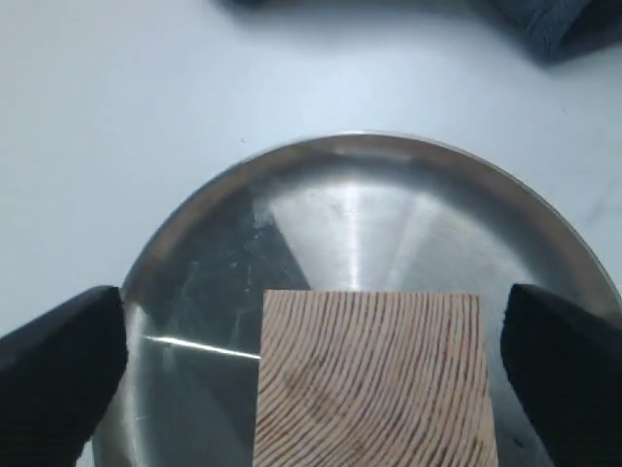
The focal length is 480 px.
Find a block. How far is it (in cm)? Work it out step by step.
Location: (374, 380)
Edges: (259, 378), (486, 378)
Apparent span = 486 - 259 = 227 px
Physical span ≈ 7.7 cm
Distance = focal length * physical span / apparent span = 480 * 7.7 / 227 = 16.3 cm
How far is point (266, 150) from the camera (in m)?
0.282
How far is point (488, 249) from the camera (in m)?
0.251
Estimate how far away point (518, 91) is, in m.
0.293
